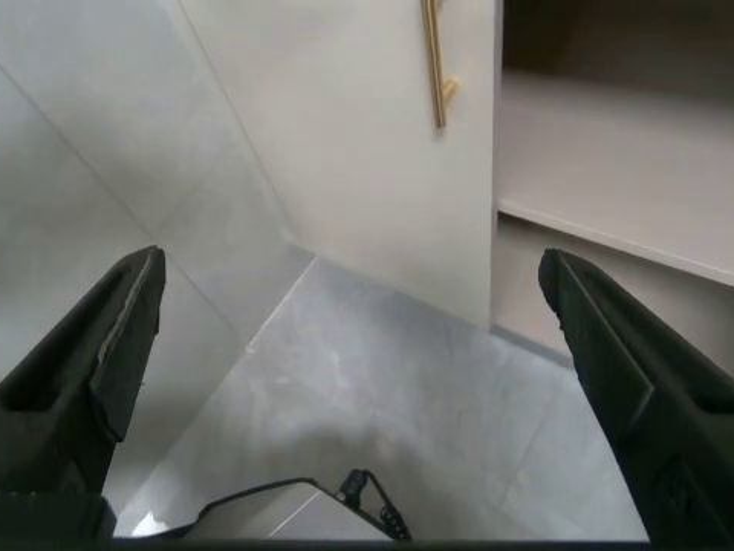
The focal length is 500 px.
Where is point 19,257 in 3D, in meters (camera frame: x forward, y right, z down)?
(0.604, -0.454, -0.023)

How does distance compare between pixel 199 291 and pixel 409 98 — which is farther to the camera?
pixel 199 291

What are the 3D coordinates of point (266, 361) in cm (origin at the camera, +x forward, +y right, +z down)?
(103.6, -21.5, 18.2)

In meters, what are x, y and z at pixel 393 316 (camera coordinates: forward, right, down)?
(1.025, 0.049, 0.082)

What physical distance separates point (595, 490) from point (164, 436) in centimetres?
78.1

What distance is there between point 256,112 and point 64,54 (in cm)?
23.8

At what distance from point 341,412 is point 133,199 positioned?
0.537 meters

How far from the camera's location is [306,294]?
1089mm

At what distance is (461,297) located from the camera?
29.37 inches

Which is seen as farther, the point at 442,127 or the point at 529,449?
the point at 529,449

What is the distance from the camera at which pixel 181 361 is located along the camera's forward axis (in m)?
0.921

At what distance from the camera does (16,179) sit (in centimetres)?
56.4

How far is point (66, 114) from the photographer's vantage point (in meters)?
0.582

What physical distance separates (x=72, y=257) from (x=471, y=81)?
57.1 cm

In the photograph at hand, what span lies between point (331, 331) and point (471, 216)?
20.81 inches

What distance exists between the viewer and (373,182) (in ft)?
2.095

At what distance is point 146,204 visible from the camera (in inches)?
28.63

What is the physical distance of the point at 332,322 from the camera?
3.432 ft

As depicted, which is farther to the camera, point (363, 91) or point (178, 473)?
point (178, 473)

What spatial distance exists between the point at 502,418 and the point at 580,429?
12.5 cm

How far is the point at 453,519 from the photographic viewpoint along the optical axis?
0.837m
